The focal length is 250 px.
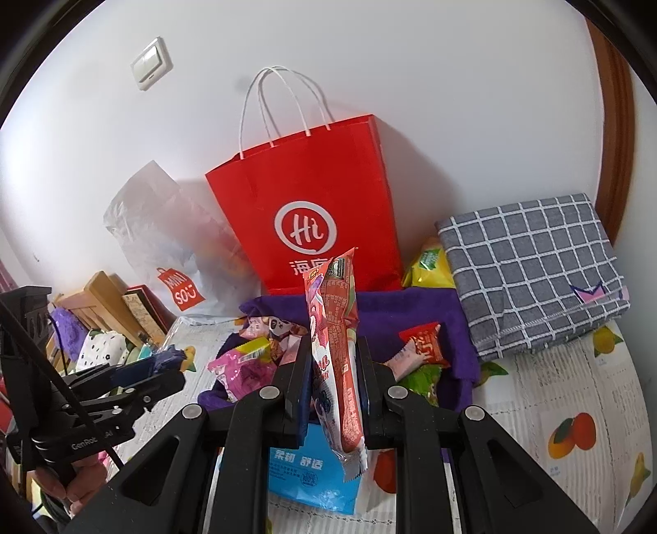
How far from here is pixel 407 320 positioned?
1.150ft

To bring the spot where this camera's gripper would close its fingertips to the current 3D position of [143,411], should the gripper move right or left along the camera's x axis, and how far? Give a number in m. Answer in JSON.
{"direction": "left", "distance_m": 0.130}

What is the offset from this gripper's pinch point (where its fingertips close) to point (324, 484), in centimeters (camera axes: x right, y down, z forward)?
(-1.0, 14.5, 4.1)

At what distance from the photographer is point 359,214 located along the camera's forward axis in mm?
303

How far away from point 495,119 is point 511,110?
0.037 metres

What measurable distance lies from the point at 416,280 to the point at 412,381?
0.572ft

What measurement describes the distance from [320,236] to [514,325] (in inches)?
11.12

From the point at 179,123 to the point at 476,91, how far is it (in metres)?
0.490

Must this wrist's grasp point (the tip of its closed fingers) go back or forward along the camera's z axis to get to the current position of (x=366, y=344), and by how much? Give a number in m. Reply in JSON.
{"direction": "back", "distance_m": 0.023}

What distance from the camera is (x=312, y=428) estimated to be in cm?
22.1

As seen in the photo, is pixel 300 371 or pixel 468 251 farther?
pixel 468 251

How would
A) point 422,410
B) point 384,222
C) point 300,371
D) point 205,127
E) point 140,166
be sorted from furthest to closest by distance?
point 140,166 → point 205,127 → point 384,222 → point 300,371 → point 422,410

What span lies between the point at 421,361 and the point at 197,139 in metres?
0.483

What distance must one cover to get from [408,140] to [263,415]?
38.1 centimetres

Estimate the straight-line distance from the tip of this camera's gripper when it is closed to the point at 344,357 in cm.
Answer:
3.3

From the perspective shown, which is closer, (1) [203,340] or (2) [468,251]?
(2) [468,251]

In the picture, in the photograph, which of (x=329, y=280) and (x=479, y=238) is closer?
(x=329, y=280)

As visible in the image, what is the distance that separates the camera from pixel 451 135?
30.4 cm

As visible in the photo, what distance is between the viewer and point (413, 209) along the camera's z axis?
39.8 cm

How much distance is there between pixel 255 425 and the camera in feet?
0.201

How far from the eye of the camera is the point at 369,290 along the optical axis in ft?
1.254

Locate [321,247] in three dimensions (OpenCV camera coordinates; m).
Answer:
(-0.017, -0.045, 0.345)

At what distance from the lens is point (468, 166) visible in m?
0.329

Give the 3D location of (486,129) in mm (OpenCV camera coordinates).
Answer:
(232, -228, 281)

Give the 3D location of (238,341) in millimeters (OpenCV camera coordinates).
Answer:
(-148, 96, 367)

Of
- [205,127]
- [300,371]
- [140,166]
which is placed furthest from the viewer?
[140,166]

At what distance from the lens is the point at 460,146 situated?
1.020 ft
